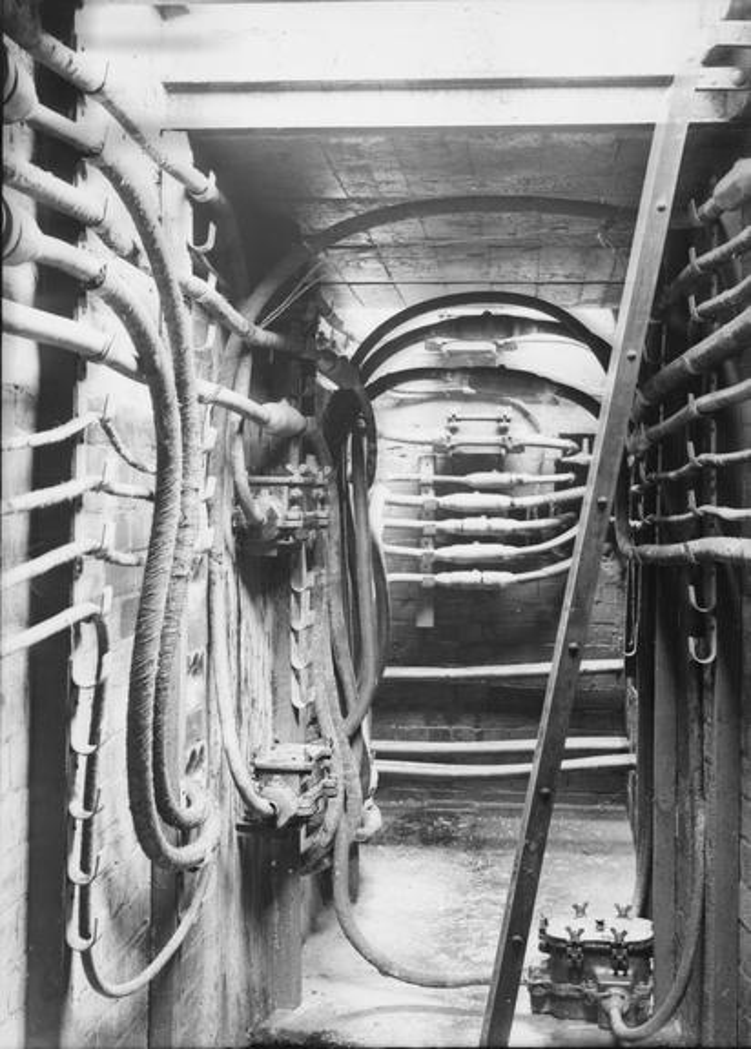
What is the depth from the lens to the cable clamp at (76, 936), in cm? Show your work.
Edge pixels: (76, 917), (76, 953)
Real size across the view: about 6.0 cm
Apparent size = 953 - 917 = 36 px
Focal length: about 1030 px
Distance = focal length * real size / apparent size = 1030 * 6.0 / 36 = 171.7 cm
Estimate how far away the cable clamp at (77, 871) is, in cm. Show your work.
Edge pixels: (67, 869), (99, 869)
Real size across the view: about 5.5 cm
Apparent size = 99 - 67 = 32 px
Distance = focal length * real size / apparent size = 1030 * 5.5 / 32 = 177.0 cm
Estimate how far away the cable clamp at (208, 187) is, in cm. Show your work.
Edge pixels: (190, 199), (215, 174)
Real size across the view: about 8.0 cm
Apparent size = sqrt((215 - 190)^2 + (199 - 174)^2) = 35 px
Distance = focal length * real size / apparent size = 1030 * 8.0 / 35 = 235.4 cm
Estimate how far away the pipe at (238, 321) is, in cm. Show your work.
Edge pixels: (181, 277), (286, 351)
Real size across the view: about 31.3 cm
Apparent size = sqrt((286 - 181)^2 + (351 - 277)^2) = 128 px
Distance = focal length * real size / apparent size = 1030 * 31.3 / 128 = 251.9 cm
